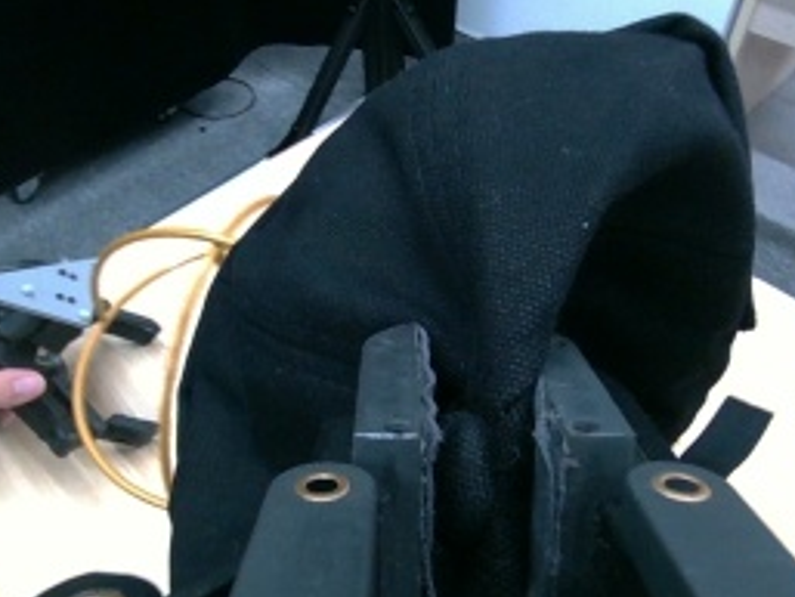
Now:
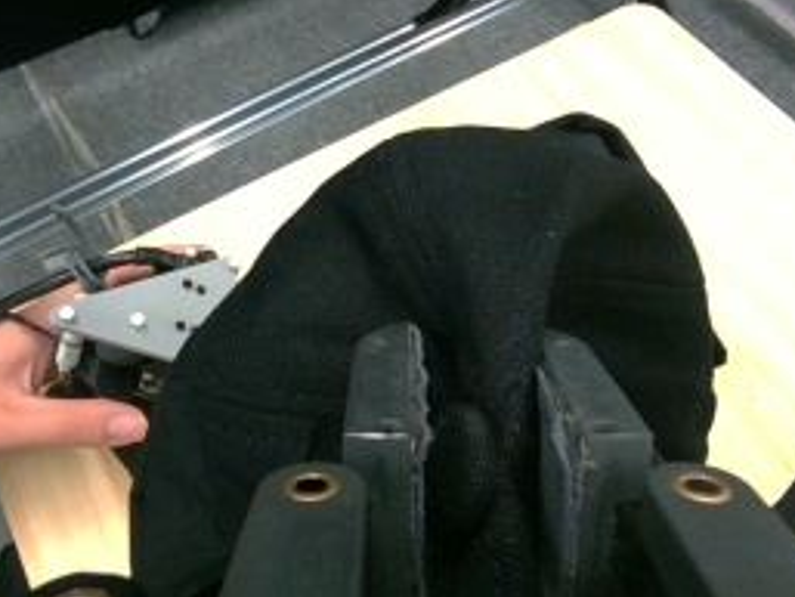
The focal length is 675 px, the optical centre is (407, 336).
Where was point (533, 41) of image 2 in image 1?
hidden
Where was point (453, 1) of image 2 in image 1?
[297, 135]
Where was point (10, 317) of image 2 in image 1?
out of view
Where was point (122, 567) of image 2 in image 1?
[41, 527]
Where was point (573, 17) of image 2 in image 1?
hidden
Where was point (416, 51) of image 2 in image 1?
hidden
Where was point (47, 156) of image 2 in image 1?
out of view
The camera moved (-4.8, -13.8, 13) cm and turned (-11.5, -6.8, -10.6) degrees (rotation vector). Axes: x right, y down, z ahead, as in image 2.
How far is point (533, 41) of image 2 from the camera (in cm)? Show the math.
Match in image 1: hidden, so can't triangulate
Depth ≈ 145.4 cm
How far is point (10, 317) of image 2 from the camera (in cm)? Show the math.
Match in image 1: out of view, so can't triangulate
Depth ≈ 32.5 cm
